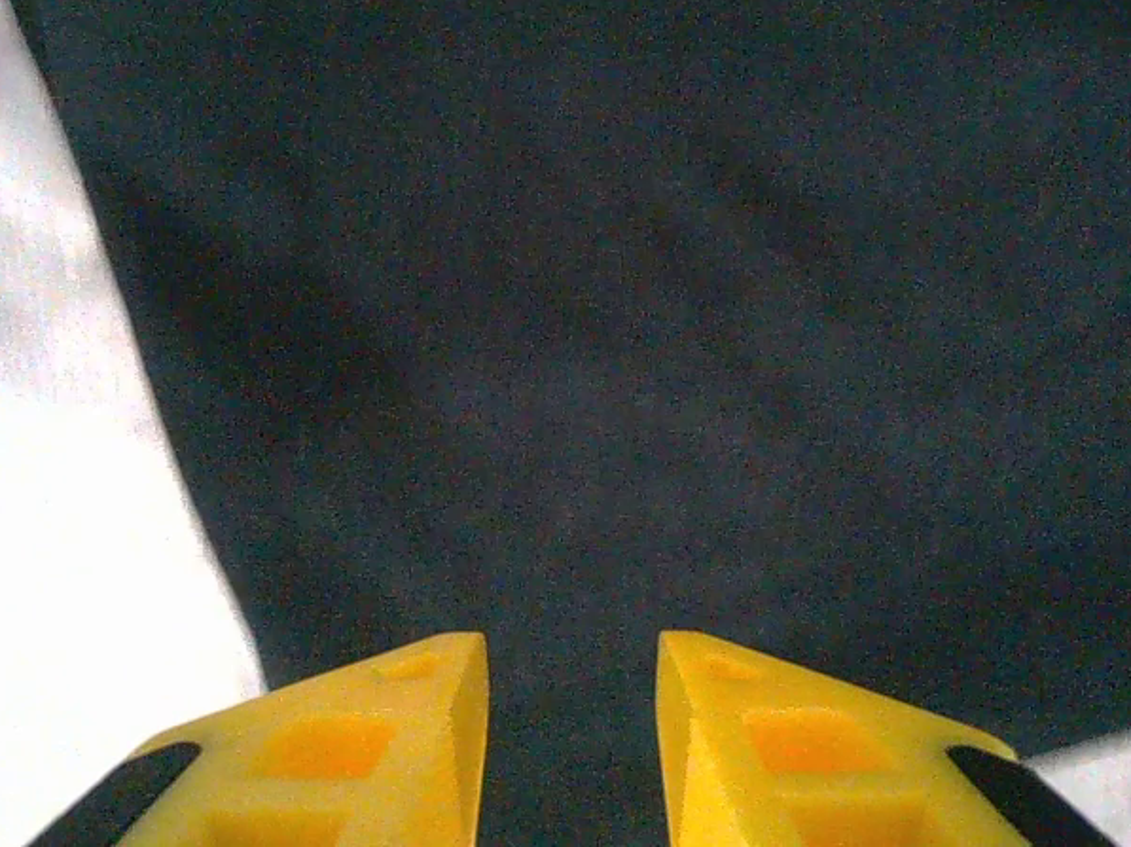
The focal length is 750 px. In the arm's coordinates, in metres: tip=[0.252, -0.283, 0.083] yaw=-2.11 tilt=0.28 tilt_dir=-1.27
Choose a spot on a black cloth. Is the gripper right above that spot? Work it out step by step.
Black cloth: at (599, 296)
Going straight down, the gripper lands at: (511, 491)
Error right in the image ≈ 0.018 m
Error up in the image ≈ 0.040 m
Image right, in the arm's axes = (cos(yaw), sin(yaw)) = (cos(-2.11), sin(-2.11)) = (-0.513, -0.858)
Image up, in the arm's axes = (-sin(yaw), cos(yaw)) = (0.858, -0.513)
Move = error right · image right + error up · image up = 0.018 · (-0.513, -0.858) + 0.040 · (0.858, -0.513) = (0.025, -0.036) m
Goal = tip + move = (0.252, -0.283) + (0.025, -0.036) = (0.277, -0.319) m
Length of the move = √(0.025² + (-0.036)²) = 0.044 m
Lined up (within 0.02 m)? 0.044 ≥ 0.02, so no
